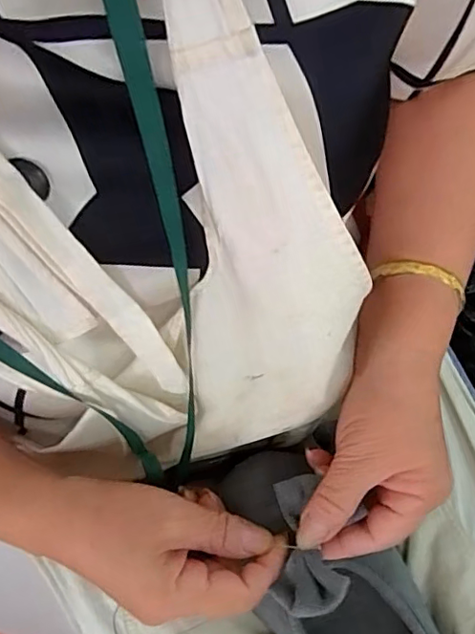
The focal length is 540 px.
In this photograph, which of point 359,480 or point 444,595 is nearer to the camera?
point 359,480

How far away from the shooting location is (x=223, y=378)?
0.291m

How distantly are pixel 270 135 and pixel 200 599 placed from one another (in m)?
0.213

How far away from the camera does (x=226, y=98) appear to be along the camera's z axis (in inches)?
7.49

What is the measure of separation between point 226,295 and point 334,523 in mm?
129

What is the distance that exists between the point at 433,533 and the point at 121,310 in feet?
0.791

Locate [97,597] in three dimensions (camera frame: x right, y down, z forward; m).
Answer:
(-0.091, 0.184, 0.336)

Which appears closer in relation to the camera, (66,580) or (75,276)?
(75,276)

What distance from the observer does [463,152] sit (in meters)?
0.316

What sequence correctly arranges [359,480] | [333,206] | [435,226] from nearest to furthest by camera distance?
[333,206] < [359,480] < [435,226]

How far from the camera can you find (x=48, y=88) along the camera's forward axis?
20.8cm

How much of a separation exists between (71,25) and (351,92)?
0.098 m

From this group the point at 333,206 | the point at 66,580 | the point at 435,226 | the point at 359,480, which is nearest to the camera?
the point at 333,206

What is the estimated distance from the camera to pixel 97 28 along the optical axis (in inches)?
7.32

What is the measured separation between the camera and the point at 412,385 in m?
0.272

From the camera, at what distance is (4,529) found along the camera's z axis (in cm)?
27.8

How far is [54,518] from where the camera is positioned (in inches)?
10.62

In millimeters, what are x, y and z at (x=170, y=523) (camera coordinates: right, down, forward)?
(-34, 109, 272)

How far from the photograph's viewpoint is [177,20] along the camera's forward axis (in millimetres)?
180

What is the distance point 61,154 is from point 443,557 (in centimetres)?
30.3

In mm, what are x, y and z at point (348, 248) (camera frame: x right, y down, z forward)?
(48, -26, 230)

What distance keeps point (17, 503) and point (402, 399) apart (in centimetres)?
20.5
